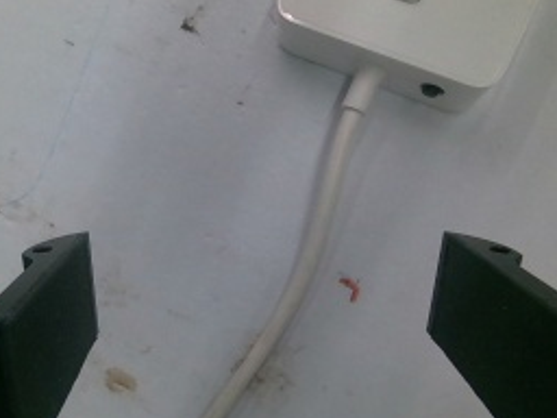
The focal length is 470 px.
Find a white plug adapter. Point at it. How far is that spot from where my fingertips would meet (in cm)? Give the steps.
Where the fingertips would meet: pixel (262, 288), depth ≈ 11.4 cm
White plug adapter: pixel (440, 40), depth ≈ 16.5 cm
Ahead = object depth - fingertip depth = 16.5 - 11.4 = 5.1 cm
Right of the fingertips ≈ 6.7 cm
Down from the fingertips ≈ -8.4 cm
Total distance = √(ahead² + right² + down²) = √(5.1² + 6.7² + (-8.4)²) = 11.9 cm
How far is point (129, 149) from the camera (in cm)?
21.6
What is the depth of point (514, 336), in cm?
8.4
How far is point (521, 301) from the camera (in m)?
0.08
